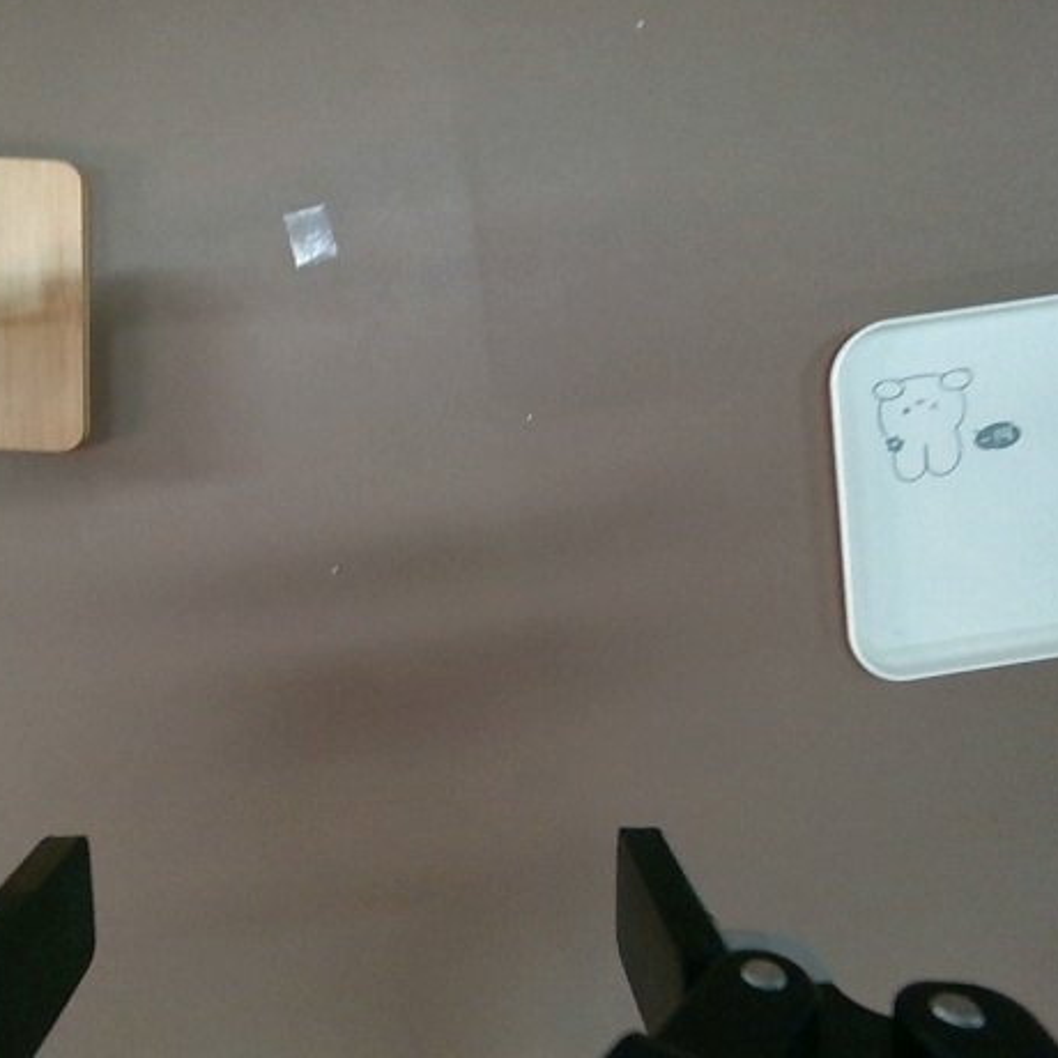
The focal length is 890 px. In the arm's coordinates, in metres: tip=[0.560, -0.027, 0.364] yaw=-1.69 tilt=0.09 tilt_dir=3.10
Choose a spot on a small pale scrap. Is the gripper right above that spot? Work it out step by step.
Small pale scrap: at (309, 231)
Spot straight below the gripper: (394, 511)
Offset right in the image ≈ -0.044 m
Offset up in the image ≈ 0.161 m
Image right, in the arm's axes = (cos(yaw), sin(yaw)) = (cos(-1.69), sin(-1.69)) = (-0.119, -0.993)
Image up, in the arm's axes = (-sin(yaw), cos(yaw)) = (0.993, -0.119)
Move = offset right * image right + offset up * image up = -0.044 * (-0.119, -0.993) + 0.161 * (0.993, -0.119) = (0.165, 0.025) m
Goal = tip + move = (0.560, -0.027) + (0.165, 0.025) = (0.725, -0.002) m
Distance to move = sqrt(0.165^2 + 0.025^2) = 0.167 m
Lined up (within 0.02 m)? 0.167 >= 0.02, so no
